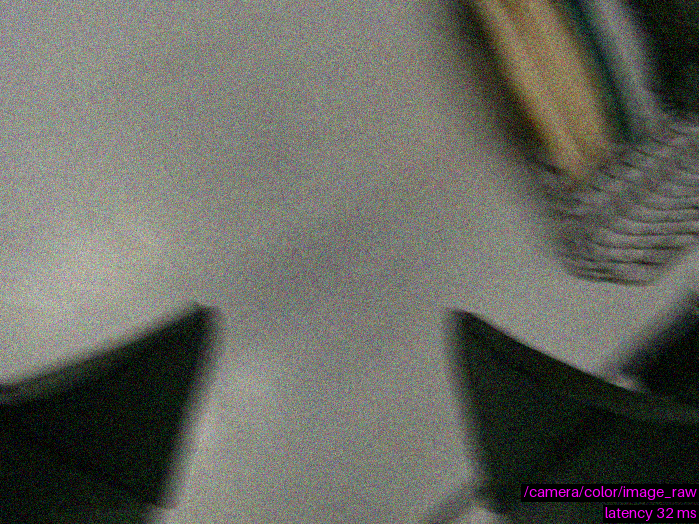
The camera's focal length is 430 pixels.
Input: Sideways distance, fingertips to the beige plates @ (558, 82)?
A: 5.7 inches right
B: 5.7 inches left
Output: A: 5.7 inches right
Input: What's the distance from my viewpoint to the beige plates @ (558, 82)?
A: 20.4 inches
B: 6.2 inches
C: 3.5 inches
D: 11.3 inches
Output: D: 11.3 inches
